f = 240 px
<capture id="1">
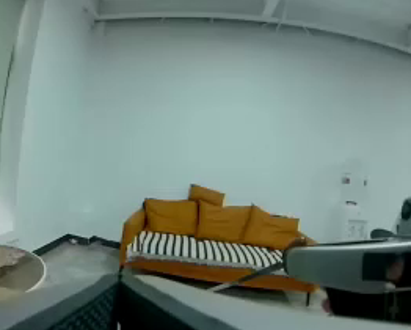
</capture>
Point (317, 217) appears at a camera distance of two hundred sixty-six centimetres.
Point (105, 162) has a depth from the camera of two hundred forty-five centimetres.
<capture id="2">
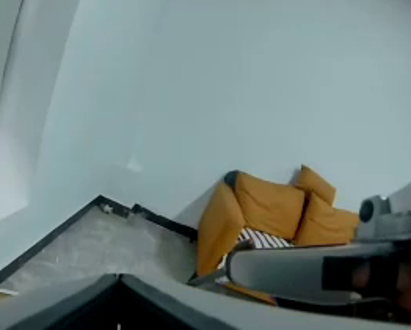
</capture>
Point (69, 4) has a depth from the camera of fifty-nine centimetres.
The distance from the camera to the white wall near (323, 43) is one hundred sixty-seven centimetres.
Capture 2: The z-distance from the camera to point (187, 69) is one hundred sixty-two centimetres.
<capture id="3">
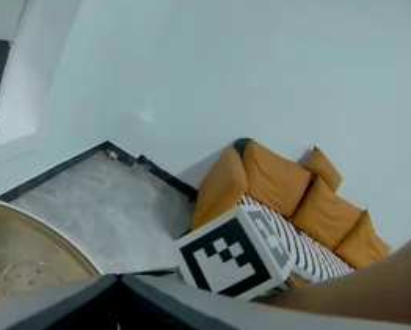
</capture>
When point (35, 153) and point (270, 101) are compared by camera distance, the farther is point (270, 101).
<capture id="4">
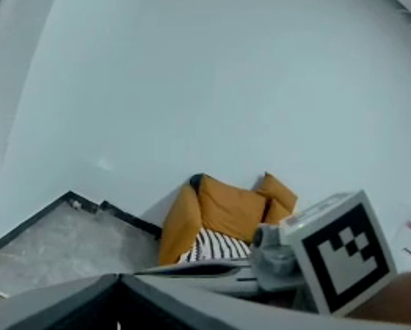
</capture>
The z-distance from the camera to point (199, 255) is one hundred twenty-five centimetres.
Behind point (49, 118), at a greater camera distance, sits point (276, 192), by ninety-six centimetres.
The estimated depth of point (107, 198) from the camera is one hundred seventy-seven centimetres.
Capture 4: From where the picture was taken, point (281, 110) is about one hundred eighty-three centimetres away.
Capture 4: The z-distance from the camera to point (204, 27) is one hundred sixty-two centimetres.
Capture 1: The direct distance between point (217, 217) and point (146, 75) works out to one hundred sixty-eight centimetres.
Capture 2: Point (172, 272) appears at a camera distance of one hundred thirty-eight centimetres.
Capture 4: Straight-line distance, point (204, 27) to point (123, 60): sixty-four centimetres.
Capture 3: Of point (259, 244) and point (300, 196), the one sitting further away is point (300, 196).
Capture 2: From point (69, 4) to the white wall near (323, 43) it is one hundred seventy-three centimetres.
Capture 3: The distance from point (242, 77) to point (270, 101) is twenty-five centimetres.
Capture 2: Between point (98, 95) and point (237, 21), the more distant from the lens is point (237, 21).
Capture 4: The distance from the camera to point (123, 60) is one hundred fifty-three centimetres.
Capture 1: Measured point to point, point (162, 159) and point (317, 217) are one hundred eighty centimetres apart.
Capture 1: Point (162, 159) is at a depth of two hundred fifty-two centimetres.
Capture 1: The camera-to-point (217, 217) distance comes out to two hundred thirty-five centimetres.
